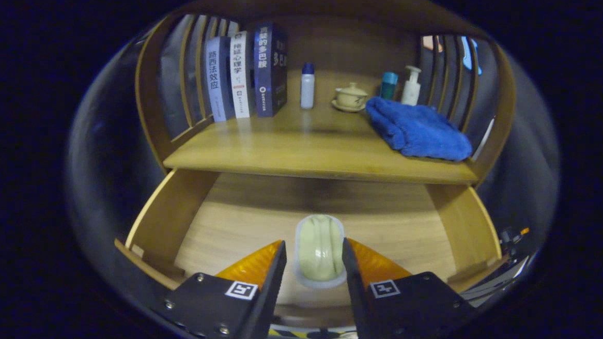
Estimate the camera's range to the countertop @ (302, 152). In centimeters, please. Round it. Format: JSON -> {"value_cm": 23}
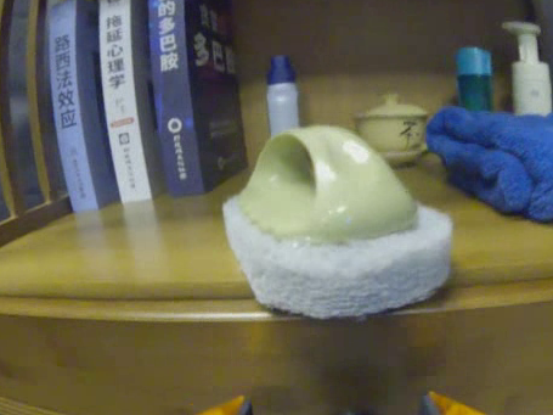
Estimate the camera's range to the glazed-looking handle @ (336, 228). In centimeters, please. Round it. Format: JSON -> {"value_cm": 13}
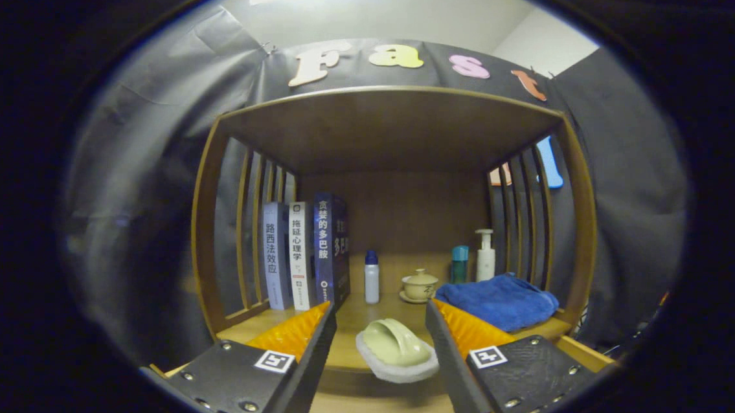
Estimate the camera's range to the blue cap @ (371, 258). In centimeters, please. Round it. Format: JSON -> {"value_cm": 44}
